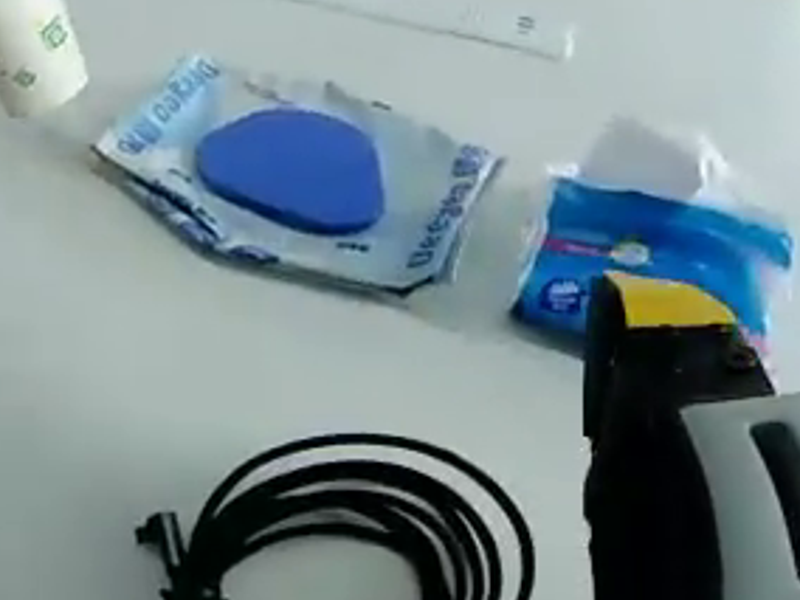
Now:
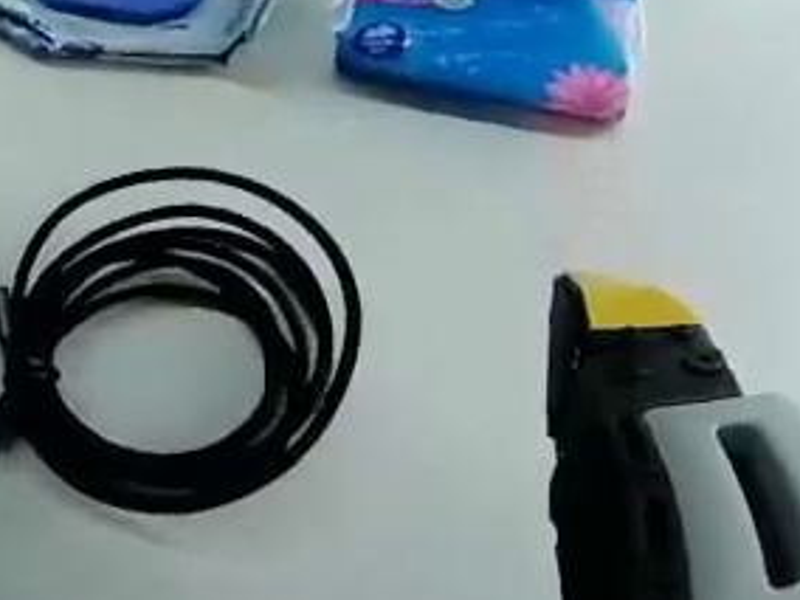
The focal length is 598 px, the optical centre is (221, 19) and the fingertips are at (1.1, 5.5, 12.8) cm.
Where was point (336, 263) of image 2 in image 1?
[520, 534]
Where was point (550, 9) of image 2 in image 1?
[712, 270]
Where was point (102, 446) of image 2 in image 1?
out of view
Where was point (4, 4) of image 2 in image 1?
[163, 181]
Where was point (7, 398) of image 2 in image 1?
out of view
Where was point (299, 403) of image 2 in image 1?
out of view
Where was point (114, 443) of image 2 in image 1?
out of view
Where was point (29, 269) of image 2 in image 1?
[208, 503]
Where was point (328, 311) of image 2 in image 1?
[499, 574]
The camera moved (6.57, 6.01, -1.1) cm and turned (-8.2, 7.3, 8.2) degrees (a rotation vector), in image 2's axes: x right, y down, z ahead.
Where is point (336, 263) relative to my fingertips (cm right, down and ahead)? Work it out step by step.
Match in image 1: (520, 534)
Lens distortion: too large to triangulate
Estimated depth ≈ 18.6 cm
Right of the camera ≈ 3.9 cm
Down from the camera ≈ 8.2 cm
Offset = (right, down, depth) − fingertips = (3.9, 8.2, 18.6) − (1.1, 5.5, 12.8) = (2.8, 2.7, 5.8) cm
Between the fingers? no
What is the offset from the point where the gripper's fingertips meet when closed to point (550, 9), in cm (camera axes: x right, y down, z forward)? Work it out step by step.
Match in image 1: (712, 270)
Lens distortion: too large to triangulate
Estimated depth ≈ 23.6 cm
Right of the camera ≈ 14.6 cm
Down from the camera ≈ -0.4 cm
Offset = (right, down, depth) − fingertips = (14.6, -0.4, 23.6) − (1.1, 5.5, 12.8) = (13.5, -5.9, 10.8) cm
Between the fingers? no
